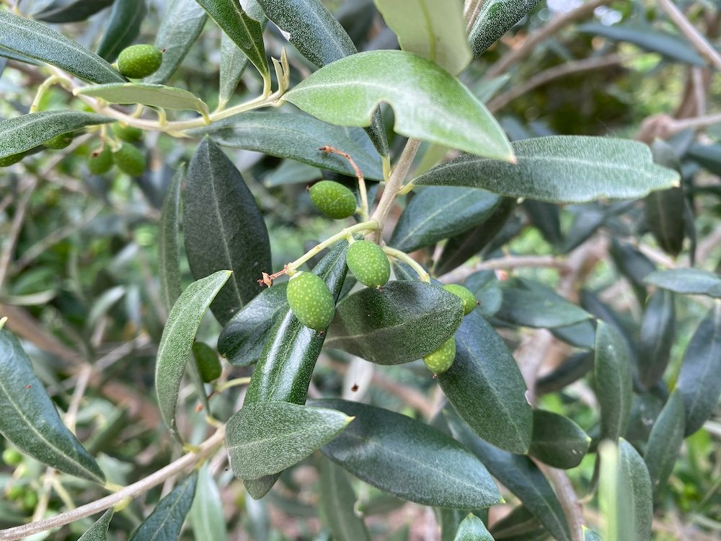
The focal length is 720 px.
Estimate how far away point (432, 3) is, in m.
0.137
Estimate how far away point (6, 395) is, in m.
0.198
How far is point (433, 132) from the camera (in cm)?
13.2
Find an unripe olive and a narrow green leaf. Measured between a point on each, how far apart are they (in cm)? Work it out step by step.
Unripe olive: pixel (311, 300), depth ≈ 15.7 cm
Narrow green leaf: pixel (560, 170), depth ≈ 15.7 cm
Gap across the image ≈ 6.2 cm
Depth gap = 15.7 - 15.7 = 0.0 cm
Straight-line distance = √(gap across the image² + depth gap²) = √(6.2² + 0.0²) = 6.2 cm
